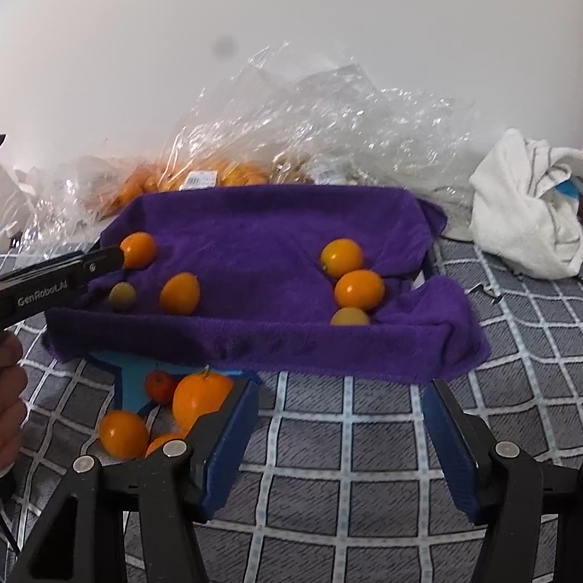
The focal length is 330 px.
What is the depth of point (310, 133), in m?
0.403
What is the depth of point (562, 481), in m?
0.061
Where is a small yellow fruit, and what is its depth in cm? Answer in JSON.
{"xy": [347, 316], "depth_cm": 21.5}
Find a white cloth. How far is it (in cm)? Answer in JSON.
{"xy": [521, 220], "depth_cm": 26.5}
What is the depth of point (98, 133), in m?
0.415
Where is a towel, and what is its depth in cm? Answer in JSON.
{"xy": [252, 244], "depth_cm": 31.5}
